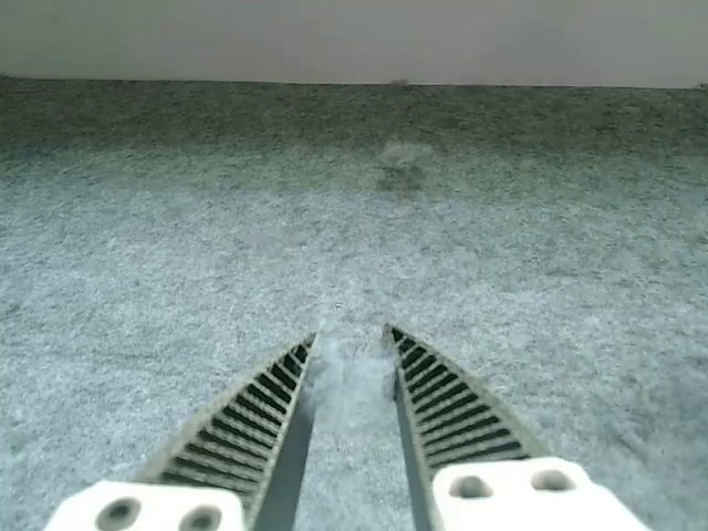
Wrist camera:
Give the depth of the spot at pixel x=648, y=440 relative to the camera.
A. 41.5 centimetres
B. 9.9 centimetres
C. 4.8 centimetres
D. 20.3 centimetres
D
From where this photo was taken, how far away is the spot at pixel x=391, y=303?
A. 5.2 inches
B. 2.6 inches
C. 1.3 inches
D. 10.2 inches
D
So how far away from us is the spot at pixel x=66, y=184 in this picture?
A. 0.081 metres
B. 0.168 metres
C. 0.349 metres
C
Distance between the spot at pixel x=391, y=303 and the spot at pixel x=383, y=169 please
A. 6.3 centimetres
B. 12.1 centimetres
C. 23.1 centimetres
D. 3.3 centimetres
B
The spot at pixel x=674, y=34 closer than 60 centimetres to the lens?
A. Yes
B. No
A
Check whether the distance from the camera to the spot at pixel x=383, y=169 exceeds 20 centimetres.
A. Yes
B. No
A
